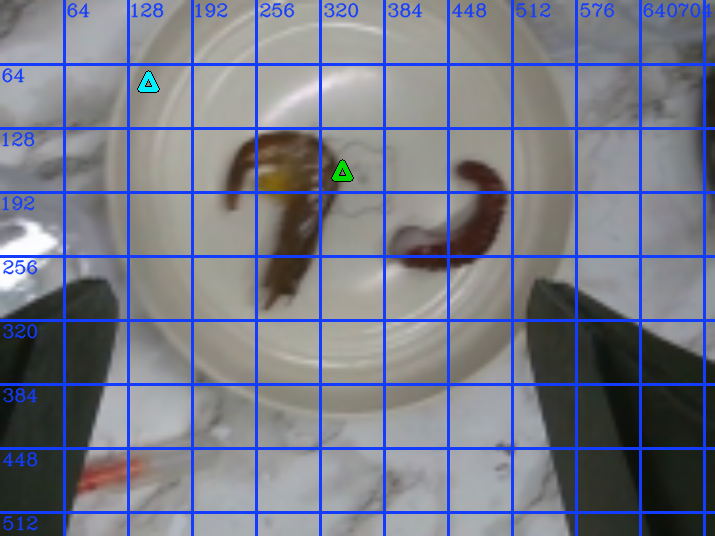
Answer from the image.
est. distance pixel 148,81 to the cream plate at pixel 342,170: 8.9 centimeters
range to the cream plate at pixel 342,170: 31.7 centimeters
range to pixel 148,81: 27.8 centimeters
